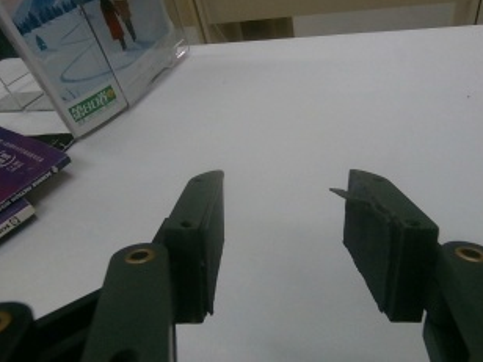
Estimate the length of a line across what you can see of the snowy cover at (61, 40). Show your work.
Actual size ~ 6.2 cm
Endpoints: (27, 63), (88, 24)
Apparent size = sqrt((88 - 27)**2 + (63 - 24)**2) = 72 px
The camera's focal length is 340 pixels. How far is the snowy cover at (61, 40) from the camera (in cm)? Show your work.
Depth = focal length * actual size / apparent size = 340 * 6.2 / 72 = 29.3 cm
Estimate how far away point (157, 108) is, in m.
0.335
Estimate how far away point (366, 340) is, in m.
0.142
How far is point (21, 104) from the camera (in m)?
0.405
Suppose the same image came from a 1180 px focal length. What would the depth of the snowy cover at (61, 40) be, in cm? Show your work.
Depth = focal length * actual size / apparent size = 1180 * 6.2 / 72 = 101.6 cm
